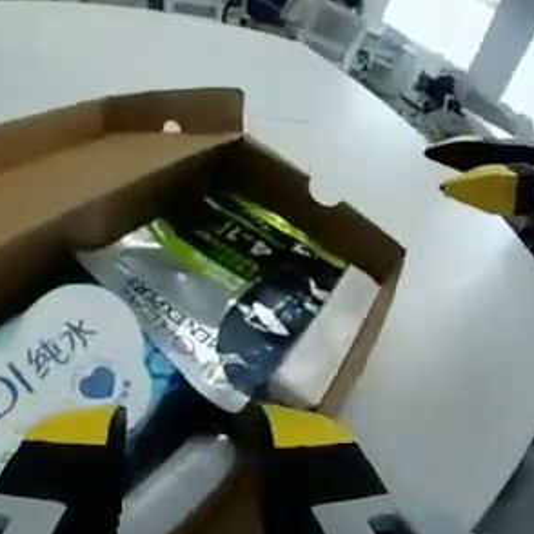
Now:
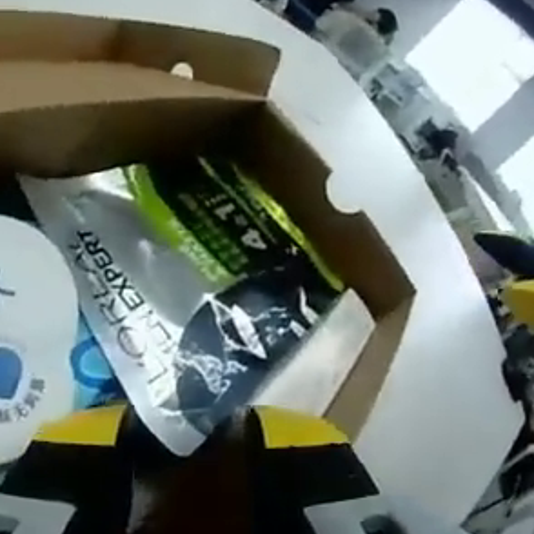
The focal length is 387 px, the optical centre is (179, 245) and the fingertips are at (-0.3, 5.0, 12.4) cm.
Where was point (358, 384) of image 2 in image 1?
[364, 340]
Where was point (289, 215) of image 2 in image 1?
[287, 220]
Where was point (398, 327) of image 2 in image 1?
[393, 285]
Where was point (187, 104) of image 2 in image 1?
[182, 164]
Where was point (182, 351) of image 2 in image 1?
[221, 343]
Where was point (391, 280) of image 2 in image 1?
[383, 248]
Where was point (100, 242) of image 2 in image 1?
[145, 284]
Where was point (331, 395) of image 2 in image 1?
[343, 354]
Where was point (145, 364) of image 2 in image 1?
[197, 358]
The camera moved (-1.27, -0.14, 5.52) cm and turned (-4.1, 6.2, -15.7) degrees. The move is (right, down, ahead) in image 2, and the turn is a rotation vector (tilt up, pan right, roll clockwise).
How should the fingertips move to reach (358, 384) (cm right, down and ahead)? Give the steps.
Match in image 1: (364, 340)
Lens distortion: large, but it has little effect on this depth
Without the rotation = (364, 340) rotated by (4.1, -6.2, 15.7) degrees = (286, 346)
Disparity in x = 286 − 358 = -72 px
Pixels from centre = 286 − 179 = 107 px
Depth = (focal length × move right − pixels from centre × move ahead) / disparity = (387 × (-1.27) − 107 × 5.52) / (-72) = (-491.49 − 590.64) / (-72) = -1082.13 / (-72) = 15.0 cm
Right of the camera ≈ 7.9 cm
Down from the camera ≈ 6.2 cm
Offset = (right, down, depth) − fingertips = (7.9, 6.2, 15.0) − (-0.3, 5.0, 12.4) = (8.2, 1.2, 2.6) cm
Between the fingers? no
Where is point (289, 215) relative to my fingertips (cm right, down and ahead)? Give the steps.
Match in image 1: (287, 220)
Lens distortion: small
Without the rotation = (287, 220) rotated by (4.1, -6.2, 15.7) degrees = (250, 217)
Disparity in x = 250 − 289 = -39 px
Pixels from centre = 250 − 179 = 71 px
Depth = (focal length × move right − pixels from centre × move ahead) / disparity = (387 × (-1.27) − 71 × 5.52) / (-39) = (-491.49 − 391.92) / (-39) = -883.41 / (-39) = 22.7 cm
Right of the camera ≈ 6.6 cm
Down from the camera ≈ -1.8 cm
Offset = (right, down, depth) − fingertips = (6.6, -1.8, 22.7) − (-0.3, 5.0, 12.4) = (6.9, -6.8, 10.3) cm
Between the fingers? no
